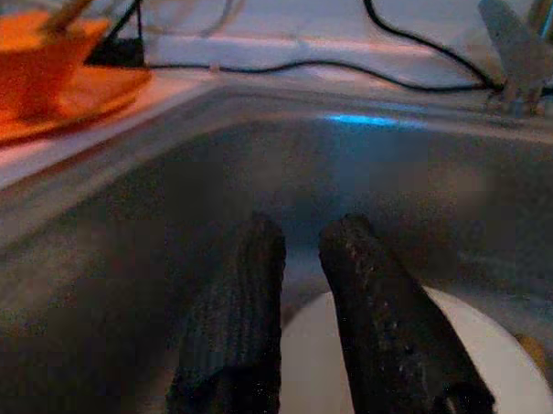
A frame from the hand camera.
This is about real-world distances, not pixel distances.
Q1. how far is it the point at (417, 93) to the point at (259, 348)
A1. Roughly 12.5 in.

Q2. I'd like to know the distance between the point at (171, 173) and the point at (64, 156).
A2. That's roughly 2.5 in.

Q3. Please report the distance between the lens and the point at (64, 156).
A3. It's 8.8 in away.

